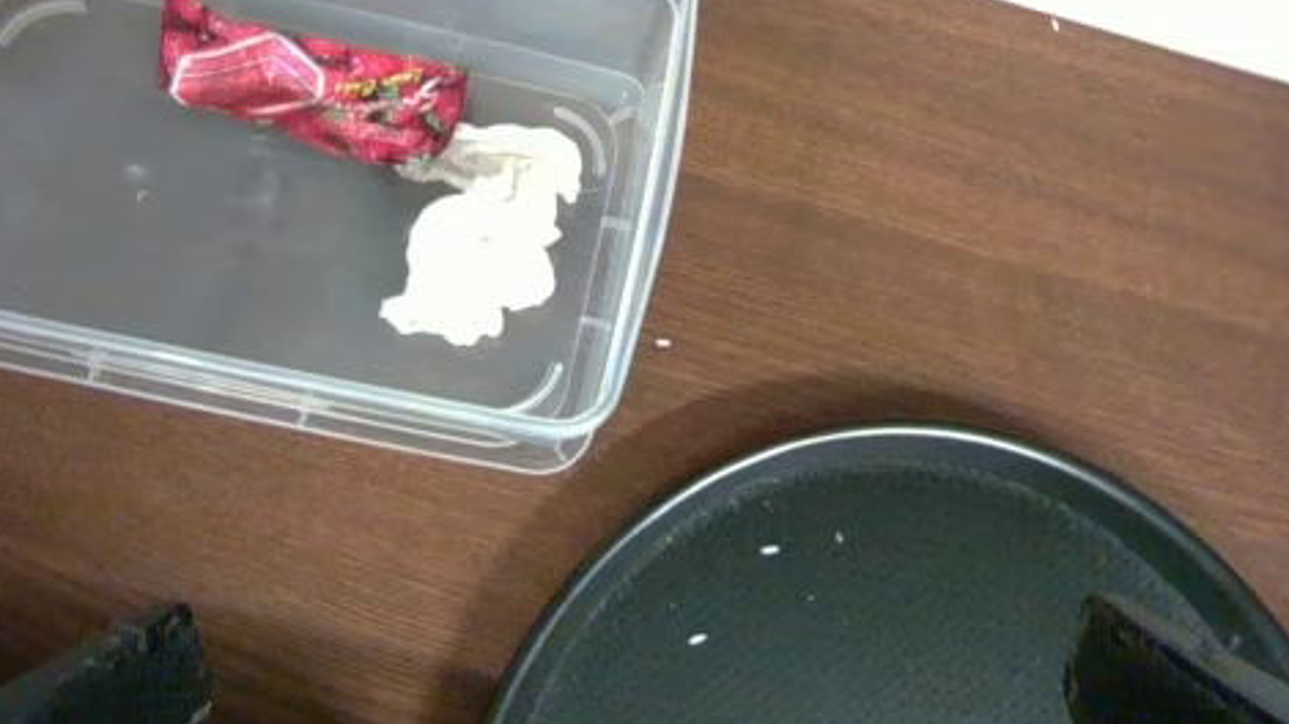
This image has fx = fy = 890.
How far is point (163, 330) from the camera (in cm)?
36.8
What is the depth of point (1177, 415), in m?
0.415
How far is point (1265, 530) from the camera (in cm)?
40.4
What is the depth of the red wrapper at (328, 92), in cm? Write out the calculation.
Real size ~ 13.3 cm
Endpoints: (159, 47), (453, 125)
Size in the image = sqrt((453 - 159)**2 + (125 - 47)**2) = 304 px
Depth = focal length * real size / size in the image = 890 * 13.3 / 304 = 38.9 cm
